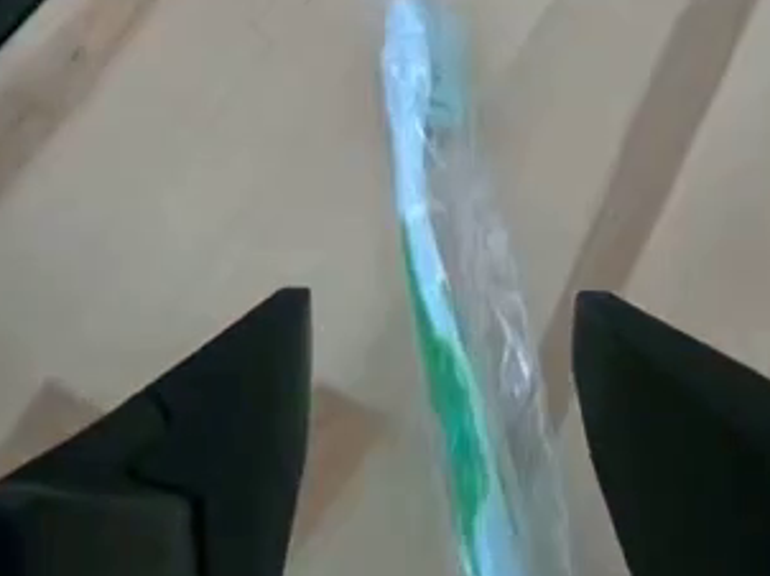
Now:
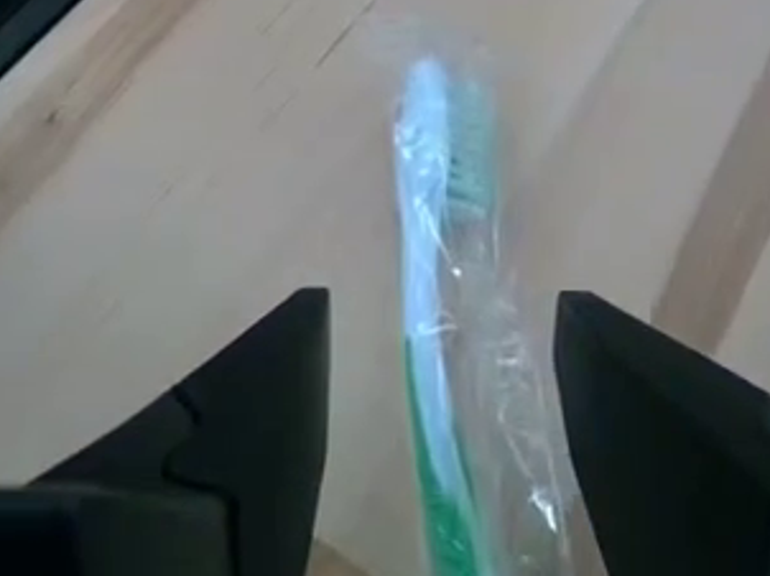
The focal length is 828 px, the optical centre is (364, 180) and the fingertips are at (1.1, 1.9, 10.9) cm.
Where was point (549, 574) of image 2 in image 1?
[525, 403]
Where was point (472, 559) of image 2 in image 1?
[465, 396]
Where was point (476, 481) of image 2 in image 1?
[466, 333]
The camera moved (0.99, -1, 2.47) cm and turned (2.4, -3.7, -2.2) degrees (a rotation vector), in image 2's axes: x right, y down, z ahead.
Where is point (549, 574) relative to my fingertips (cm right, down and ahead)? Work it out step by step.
In image 1: (525, 403)
Lens distortion: small
With the camera's turn undone = (525, 403) rotated by (-2.4, 3.7, 2.2) degrees = (574, 451)
Disparity in y = 451 - 574 = -123 px
Pixels from centre = 451 - 180 = 271 px
Depth = (focal length * move down - pixels from centre * move ahead) / disparity = (828 * (-1) - 271 * 2.47) / (-123) = (-828 - 669.37) / (-123) = -1497.37 / (-123) = 12.2 cm
Right of the camera = (x - centre x) * depth / focal length = (549 - 364) * 12.2 / 828 = 2.7 cm
Down from the camera = (y - centre y) * depth / focal length = (574 - 180) * 12.2 / 828 = 5.8 cm
Offset = (right, down, depth) - fingertips = (2.7, 5.8, 12.2) - (1.1, 1.9, 10.9) = (1.6, 3.9, 1.3) cm
If I closed now, would that point be between the fingertips? no
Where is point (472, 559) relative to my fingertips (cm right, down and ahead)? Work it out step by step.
In image 1: (465, 396)
Lens distortion: small
With the camera's turn undone = (465, 396) rotated by (-2.4, 3.7, 2.2) degrees = (512, 441)
Disparity in y = 441 - 559 = -118 px
Pixels from centre = 441 - 180 = 261 px
Depth = (focal length * move down - pixels from centre * move ahead) / disparity = (828 * (-1) - 261 * 2.47) / (-118) = (-828 - 644.67) / (-118) = -1472.67 / (-118) = 12.5 cm
Right of the camera = (x - centre x) * depth / focal length = (472 - 364) * 12.5 / 828 = 1.6 cm
Down from the camera = (y - centre y) * depth / focal length = (559 - 180) * 12.5 / 828 = 5.7 cm
Offset = (right, down, depth) - fingertips = (1.6, 5.7, 12.5) - (1.1, 1.9, 10.9) = (0.5, 3.8, 1.6) cm
If I closed now, would that point be between the fingertips? no
